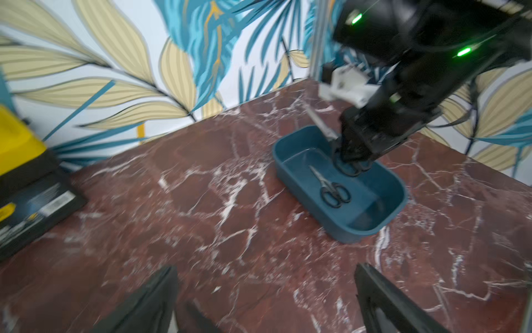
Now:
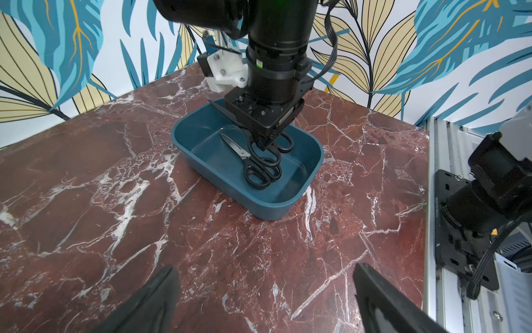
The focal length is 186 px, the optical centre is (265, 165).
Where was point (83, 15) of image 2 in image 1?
[223, 51]
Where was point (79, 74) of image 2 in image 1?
[210, 90]
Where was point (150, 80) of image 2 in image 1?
[250, 98]
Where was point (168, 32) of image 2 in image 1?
[272, 61]
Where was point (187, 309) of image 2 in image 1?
[267, 288]
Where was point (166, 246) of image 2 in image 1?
[256, 235]
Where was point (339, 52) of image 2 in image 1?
hidden
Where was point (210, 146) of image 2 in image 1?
[296, 161]
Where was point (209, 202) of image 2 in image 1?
[290, 210]
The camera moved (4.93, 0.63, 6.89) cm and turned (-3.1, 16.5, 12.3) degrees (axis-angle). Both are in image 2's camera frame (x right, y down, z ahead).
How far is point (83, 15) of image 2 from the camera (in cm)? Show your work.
Same point in image 1: (223, 51)
Lens distortion: small, but non-square pixels can throw off triangulation
Estimated depth ≈ 39.1 cm
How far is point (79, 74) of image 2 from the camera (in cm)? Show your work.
Same point in image 1: (210, 90)
Lens distortion: small, but non-square pixels can throw off triangulation
Estimated depth ≈ 42.0 cm
